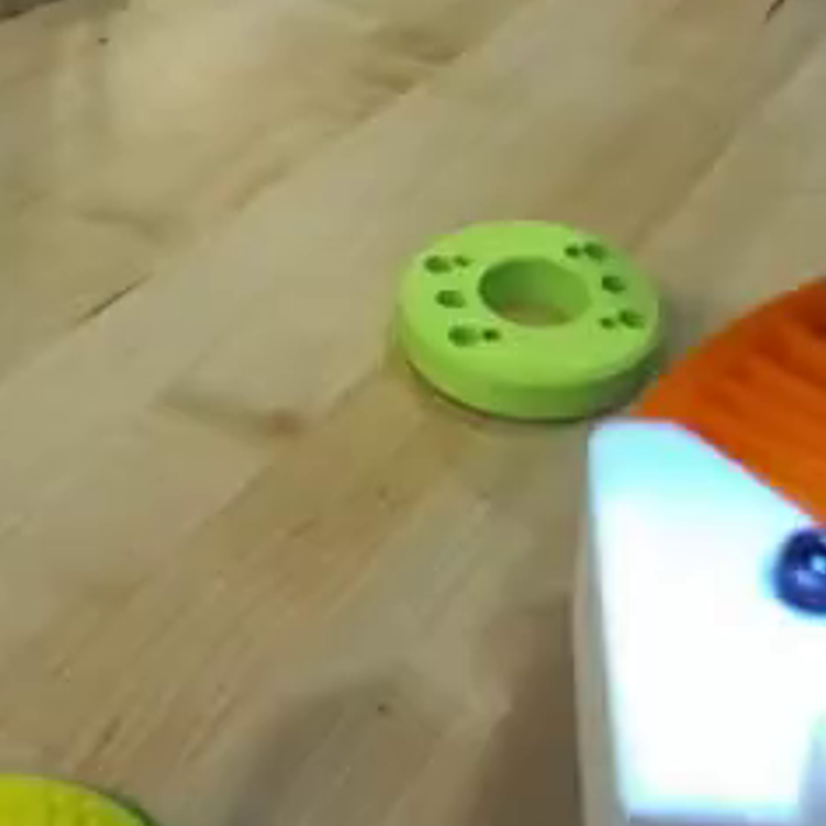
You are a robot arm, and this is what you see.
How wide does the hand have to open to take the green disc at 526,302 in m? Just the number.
0.087
